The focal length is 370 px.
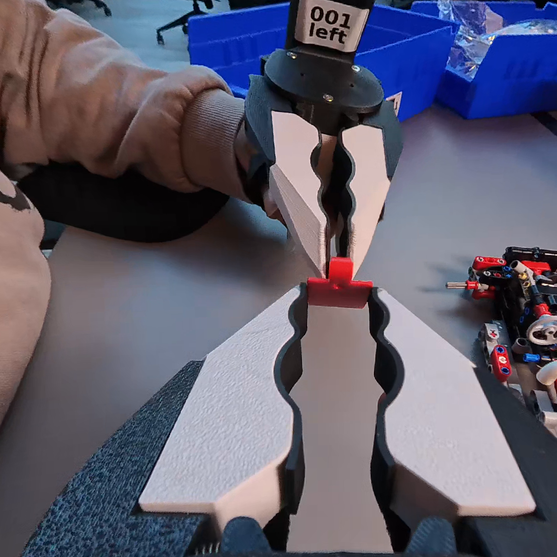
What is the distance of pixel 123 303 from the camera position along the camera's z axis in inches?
11.56

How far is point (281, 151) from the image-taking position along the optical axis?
0.202 m

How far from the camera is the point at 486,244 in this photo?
0.319 meters

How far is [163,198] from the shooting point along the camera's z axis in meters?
0.366

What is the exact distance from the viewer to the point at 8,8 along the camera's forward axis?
0.350 metres

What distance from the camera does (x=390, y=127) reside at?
225 mm
